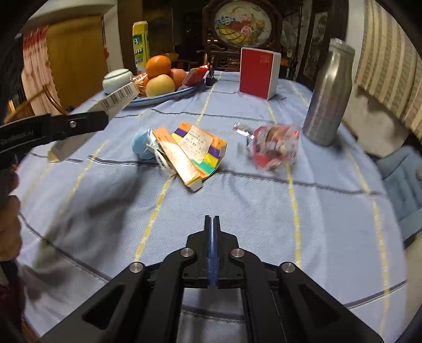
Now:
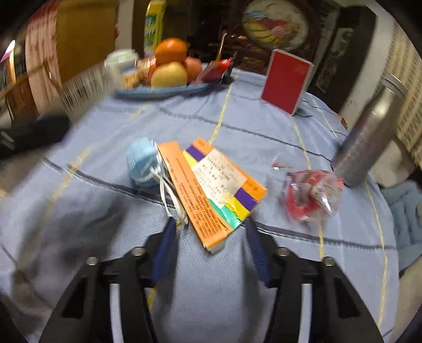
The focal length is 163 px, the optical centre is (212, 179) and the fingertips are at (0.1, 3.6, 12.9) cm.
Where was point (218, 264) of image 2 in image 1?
[198, 198]
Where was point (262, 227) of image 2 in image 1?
[233, 173]
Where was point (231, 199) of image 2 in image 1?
[206, 155]
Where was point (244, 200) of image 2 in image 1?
[214, 153]
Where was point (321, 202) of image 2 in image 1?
[279, 149]
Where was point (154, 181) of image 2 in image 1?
[152, 153]
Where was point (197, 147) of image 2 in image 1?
[182, 128]
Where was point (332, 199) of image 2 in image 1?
[289, 145]
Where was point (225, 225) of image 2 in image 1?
[203, 172]
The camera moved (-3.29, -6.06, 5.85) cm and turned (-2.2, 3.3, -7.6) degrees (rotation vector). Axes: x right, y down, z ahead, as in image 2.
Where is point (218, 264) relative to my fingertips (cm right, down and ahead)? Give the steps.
Same point in image 1: (198, 198)
Lens distortion: too large to triangulate
Depth: about 12.5 cm
Right of the camera: about 0.6 cm
Down from the camera: about 7.2 cm
From the fingertips = (right, down, depth) - fingertips = (0.6, 7.2, 12.5) - (0.1, 3.6, 12.9) = (0.5, 3.6, -0.4) cm
Between the fingers? no
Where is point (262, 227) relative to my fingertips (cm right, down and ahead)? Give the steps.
Same point in image 1: (233, 173)
Lens distortion: small
With the camera's turn undone = (233, 173) rotated by (2.2, -3.3, 7.6) degrees = (225, 169)
Parallax in y = 169 - 227 = -58 px
Pixels from centre = 169 - 179 = -10 px
Depth = (focal length * move down - pixels from centre * move ahead) / parallax = (163 * (-6.06) - (-10) * 5.85) / (-58) = (-987.78 - (-58.5)) / (-58) = -929.28 / (-58) = 16.0 cm
Right of the camera: about 5.3 cm
Down from the camera: about 5.0 cm
From the fingertips = (right, down, depth) - fingertips = (5.3, 5.0, 16.0) - (0.1, 3.6, 12.9) = (5.2, 1.4, 3.1) cm
Between the fingers? no
